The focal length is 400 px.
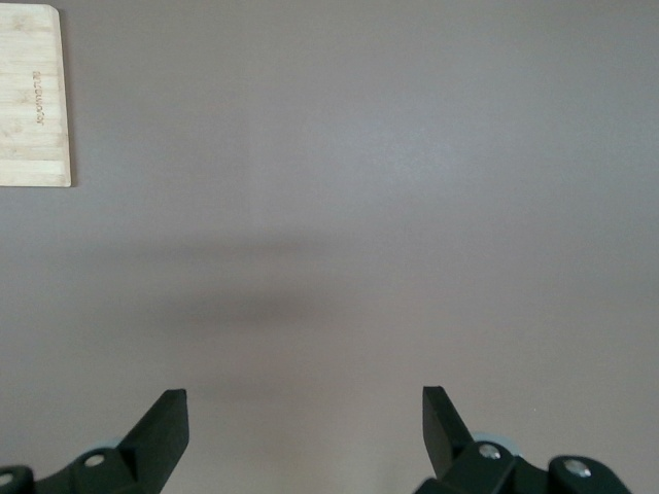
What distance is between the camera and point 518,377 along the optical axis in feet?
2.01

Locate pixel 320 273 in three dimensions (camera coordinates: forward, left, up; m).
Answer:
(0.590, 0.017, -0.036)

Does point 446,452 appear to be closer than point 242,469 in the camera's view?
Yes

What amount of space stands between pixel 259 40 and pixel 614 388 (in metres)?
0.74

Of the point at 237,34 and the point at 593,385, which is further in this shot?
the point at 593,385

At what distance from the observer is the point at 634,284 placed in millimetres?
590

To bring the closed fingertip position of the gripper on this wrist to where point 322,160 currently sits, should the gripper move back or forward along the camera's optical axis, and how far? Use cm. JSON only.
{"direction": "forward", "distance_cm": 40.2}

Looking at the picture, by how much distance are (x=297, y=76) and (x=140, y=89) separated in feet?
0.72

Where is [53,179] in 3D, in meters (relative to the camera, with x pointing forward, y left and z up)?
(0.559, 0.395, 0.098)

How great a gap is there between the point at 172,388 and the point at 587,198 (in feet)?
2.25

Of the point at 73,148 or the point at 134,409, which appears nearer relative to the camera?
the point at 73,148

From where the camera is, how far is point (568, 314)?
597mm

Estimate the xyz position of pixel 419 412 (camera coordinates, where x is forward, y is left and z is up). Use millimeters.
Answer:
(621, -137, -256)

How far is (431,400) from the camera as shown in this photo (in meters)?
0.15

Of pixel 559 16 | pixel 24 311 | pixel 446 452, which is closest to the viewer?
pixel 446 452

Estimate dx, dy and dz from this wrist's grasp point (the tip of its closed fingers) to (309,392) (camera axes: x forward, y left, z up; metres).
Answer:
(0.453, 0.024, -0.164)

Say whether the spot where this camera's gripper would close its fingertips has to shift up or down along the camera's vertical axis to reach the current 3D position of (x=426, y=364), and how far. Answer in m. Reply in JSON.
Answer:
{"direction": "down", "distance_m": 0.119}

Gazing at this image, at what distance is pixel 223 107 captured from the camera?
55.6 centimetres

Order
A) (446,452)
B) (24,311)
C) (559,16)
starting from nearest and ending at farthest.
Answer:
(446,452) < (559,16) < (24,311)

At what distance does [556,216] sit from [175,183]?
1.817 ft

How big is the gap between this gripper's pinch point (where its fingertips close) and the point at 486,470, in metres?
0.08

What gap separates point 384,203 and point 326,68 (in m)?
0.20

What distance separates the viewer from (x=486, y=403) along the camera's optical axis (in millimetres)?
618

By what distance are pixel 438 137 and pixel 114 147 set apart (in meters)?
0.46

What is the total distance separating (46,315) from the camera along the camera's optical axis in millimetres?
600

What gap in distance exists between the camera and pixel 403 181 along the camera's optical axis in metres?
0.57

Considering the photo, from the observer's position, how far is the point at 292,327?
0.60 m
